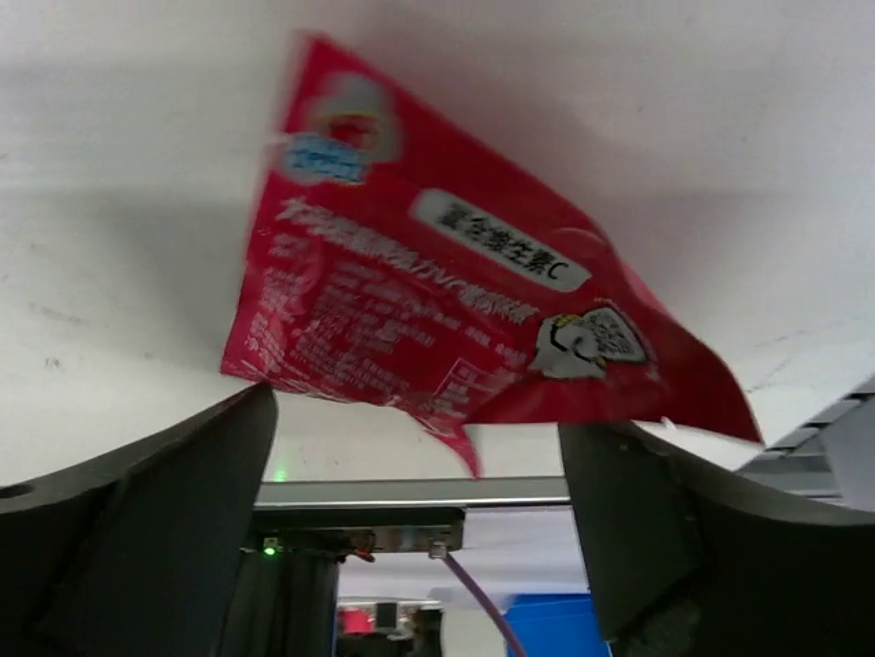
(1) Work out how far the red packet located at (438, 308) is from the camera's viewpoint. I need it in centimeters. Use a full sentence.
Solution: The distance from the camera to the red packet located at (438, 308) comes out to 10 cm.
